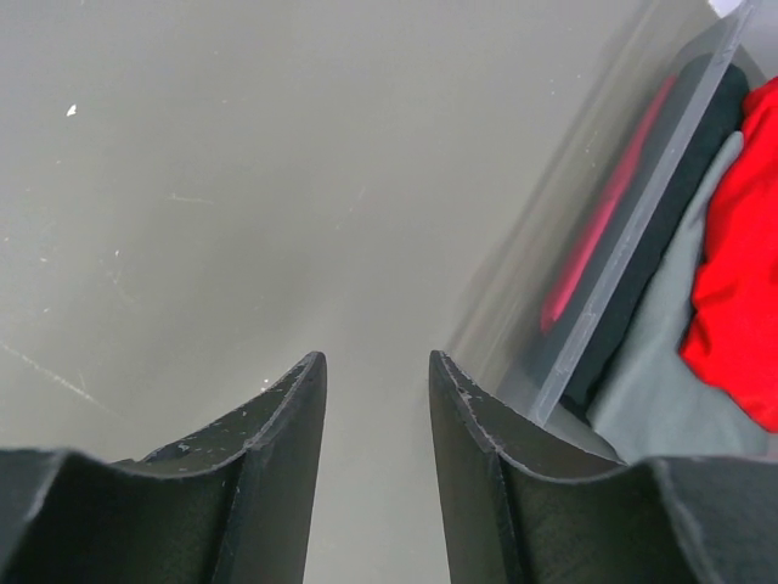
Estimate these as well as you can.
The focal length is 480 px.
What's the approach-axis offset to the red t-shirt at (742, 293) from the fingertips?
~11.7cm.

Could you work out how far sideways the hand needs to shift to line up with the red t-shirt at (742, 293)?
Right by 23.4cm.

